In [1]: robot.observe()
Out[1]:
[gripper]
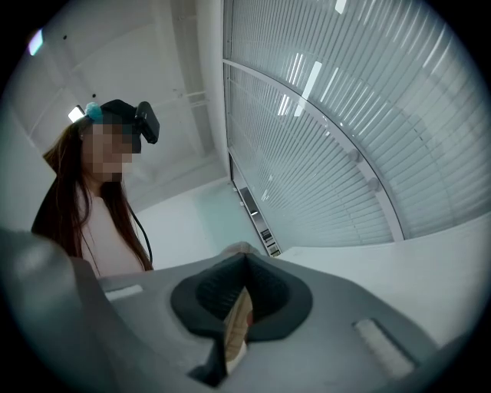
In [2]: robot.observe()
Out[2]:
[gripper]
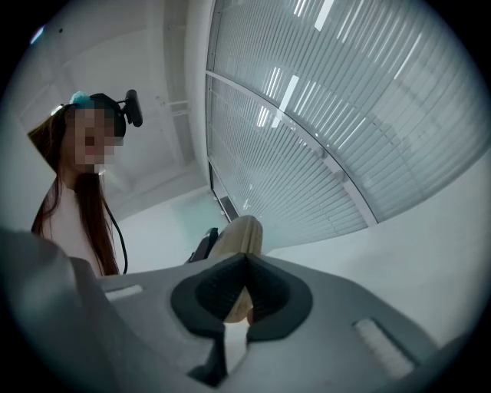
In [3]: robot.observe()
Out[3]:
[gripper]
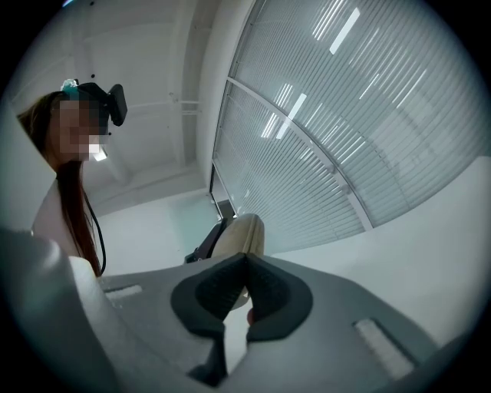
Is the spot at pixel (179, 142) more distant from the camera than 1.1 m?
yes
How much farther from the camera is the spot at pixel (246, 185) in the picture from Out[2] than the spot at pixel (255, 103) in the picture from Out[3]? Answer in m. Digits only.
0.3
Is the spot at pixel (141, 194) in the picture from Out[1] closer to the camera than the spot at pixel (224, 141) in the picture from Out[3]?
no
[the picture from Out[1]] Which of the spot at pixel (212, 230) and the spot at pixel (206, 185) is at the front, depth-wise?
spot at pixel (212, 230)
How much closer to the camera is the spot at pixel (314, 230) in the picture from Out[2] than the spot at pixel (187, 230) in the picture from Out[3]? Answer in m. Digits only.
1.6
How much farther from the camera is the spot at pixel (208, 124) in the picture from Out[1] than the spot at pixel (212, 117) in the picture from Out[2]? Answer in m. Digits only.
1.3
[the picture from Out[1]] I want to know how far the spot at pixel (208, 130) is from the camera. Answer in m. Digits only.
2.5
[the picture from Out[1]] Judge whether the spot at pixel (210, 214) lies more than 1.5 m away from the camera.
yes
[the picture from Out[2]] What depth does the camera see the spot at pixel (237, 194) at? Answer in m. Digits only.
1.2
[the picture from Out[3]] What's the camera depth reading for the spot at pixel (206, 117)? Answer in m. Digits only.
1.5
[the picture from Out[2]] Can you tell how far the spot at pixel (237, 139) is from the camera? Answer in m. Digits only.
0.8
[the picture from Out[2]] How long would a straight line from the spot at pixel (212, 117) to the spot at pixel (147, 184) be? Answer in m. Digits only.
2.6
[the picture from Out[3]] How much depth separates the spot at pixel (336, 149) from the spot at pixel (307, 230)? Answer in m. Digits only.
0.2
